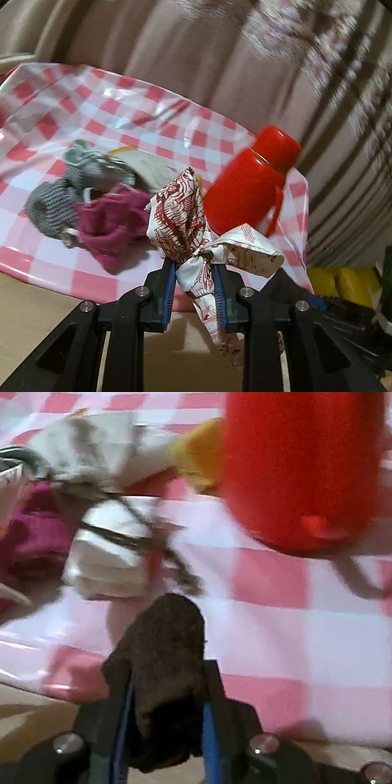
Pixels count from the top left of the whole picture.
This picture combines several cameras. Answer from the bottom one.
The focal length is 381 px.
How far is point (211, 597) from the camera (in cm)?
26.6
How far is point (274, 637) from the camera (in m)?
0.24
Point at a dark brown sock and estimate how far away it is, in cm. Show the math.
Pixel: (163, 661)
Opposite edges: (108, 686), (207, 679)
Apparent size = √((207 − 108)² + (686 − 679)²) = 99 px
Actual size ≈ 2.8 cm
Distance from the camera = focal length × actual size / apparent size = 381 × 2.8 / 99 = 10.8 cm
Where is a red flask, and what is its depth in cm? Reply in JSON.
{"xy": [305, 395], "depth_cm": 19.2}
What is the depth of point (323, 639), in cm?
22.9
